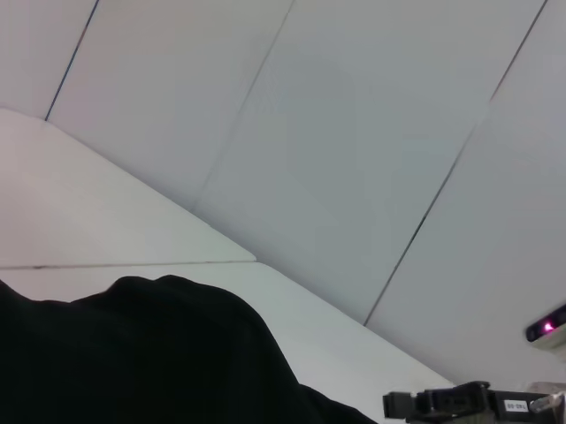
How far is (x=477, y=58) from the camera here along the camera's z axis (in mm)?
816

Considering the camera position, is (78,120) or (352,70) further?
(78,120)

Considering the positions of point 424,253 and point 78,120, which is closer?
point 424,253

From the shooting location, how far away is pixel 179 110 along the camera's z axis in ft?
3.307

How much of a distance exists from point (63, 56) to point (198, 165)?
0.366m

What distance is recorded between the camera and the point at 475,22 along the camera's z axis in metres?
0.817

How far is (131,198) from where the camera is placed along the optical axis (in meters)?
0.869

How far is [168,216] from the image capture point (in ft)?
2.880

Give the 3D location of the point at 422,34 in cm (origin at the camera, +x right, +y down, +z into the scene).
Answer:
(22.6, -28.3, 84.5)

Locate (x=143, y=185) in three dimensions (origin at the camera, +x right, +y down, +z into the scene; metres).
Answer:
(-0.246, -0.056, 0.997)

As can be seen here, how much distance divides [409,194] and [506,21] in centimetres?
28.8

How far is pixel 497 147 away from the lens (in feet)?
2.641

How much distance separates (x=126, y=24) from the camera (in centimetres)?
104.6

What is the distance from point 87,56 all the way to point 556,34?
83.5 cm

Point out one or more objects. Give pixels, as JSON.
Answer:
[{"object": "shirt", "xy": [133, 354]}]

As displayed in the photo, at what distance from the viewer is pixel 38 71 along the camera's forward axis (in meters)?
1.054

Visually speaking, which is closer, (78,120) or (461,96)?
(461,96)

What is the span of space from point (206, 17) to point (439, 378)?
727 millimetres
